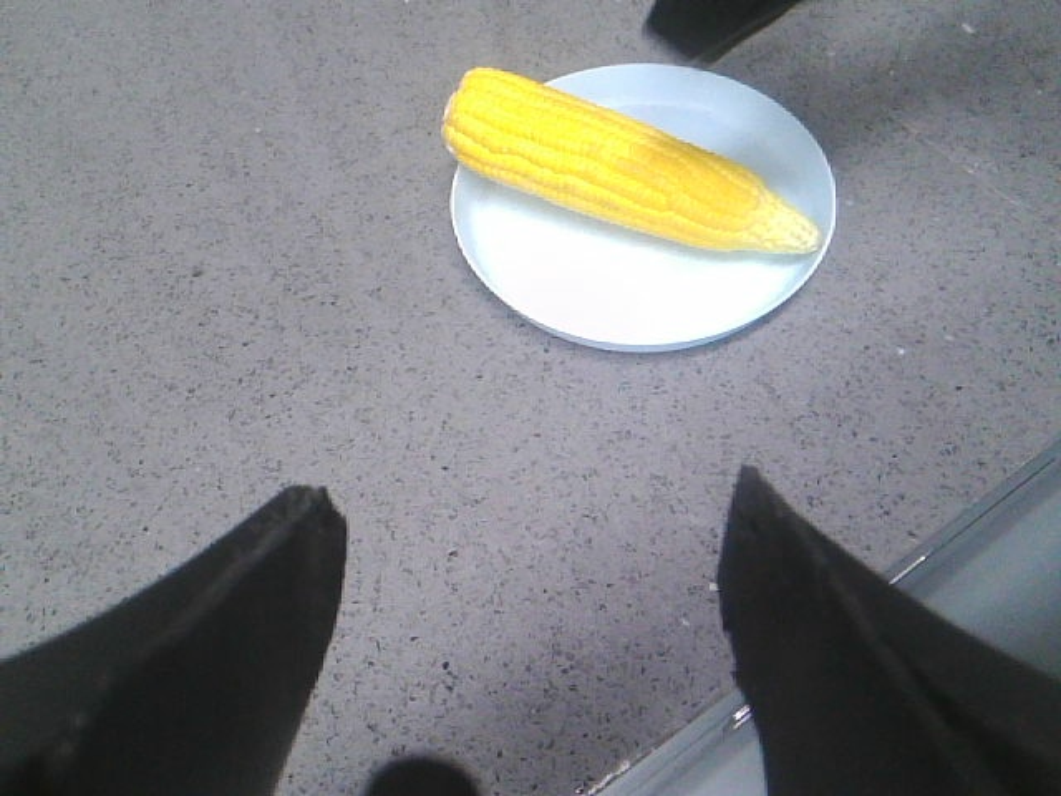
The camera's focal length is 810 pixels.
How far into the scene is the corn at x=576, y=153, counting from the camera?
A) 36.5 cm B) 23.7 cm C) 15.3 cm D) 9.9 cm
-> A) 36.5 cm
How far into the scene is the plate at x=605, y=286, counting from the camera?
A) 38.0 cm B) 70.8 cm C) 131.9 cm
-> A) 38.0 cm
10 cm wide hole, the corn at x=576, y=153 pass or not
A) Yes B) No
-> A) Yes
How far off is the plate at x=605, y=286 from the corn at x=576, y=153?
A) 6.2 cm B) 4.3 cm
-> A) 6.2 cm
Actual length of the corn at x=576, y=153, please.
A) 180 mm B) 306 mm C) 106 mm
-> A) 180 mm
